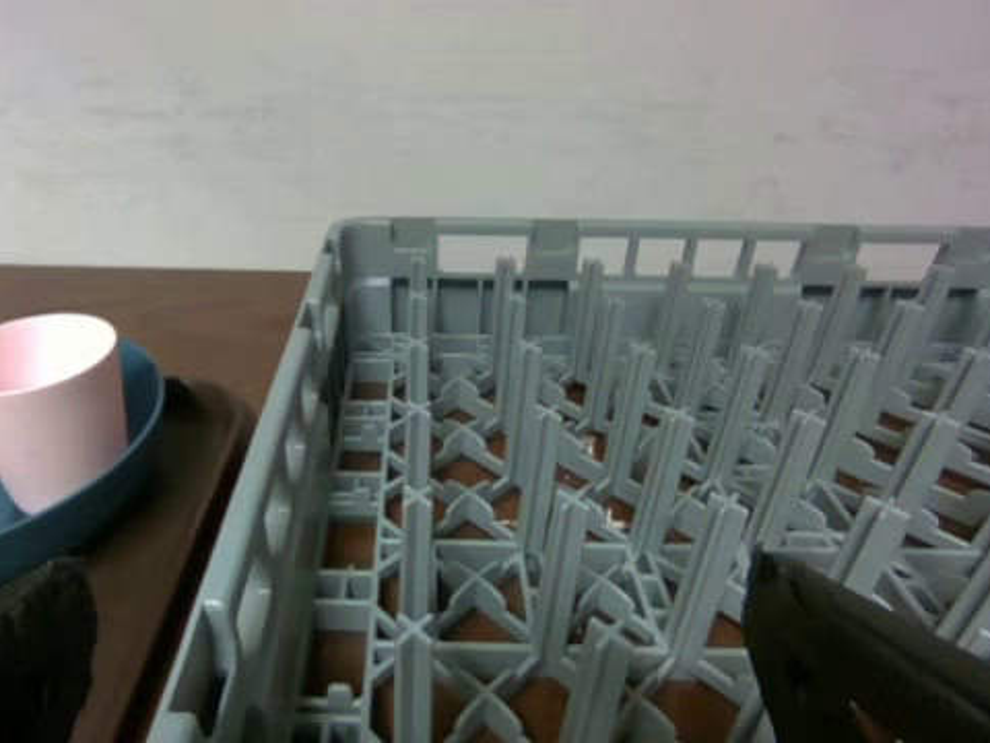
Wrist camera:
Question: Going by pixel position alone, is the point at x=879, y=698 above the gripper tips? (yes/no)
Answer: No.

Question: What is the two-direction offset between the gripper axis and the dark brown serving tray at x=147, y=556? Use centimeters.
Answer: You'd move 12.2 cm to the left and 13.9 cm down.

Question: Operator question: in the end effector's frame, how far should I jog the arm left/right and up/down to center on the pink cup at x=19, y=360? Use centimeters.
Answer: In the gripper's frame, pointing the fingers straight at the pink cup at x=19, y=360 calls for a shift of 19.2 cm to the left and 6.2 cm down.

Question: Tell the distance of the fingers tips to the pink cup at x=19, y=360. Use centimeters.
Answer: The fingertips are 30.4 cm from the pink cup.

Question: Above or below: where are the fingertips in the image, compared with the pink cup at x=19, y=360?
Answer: In the image, the fingertips are below the pink cup at x=19, y=360.

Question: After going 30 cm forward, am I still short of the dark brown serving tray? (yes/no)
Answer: No

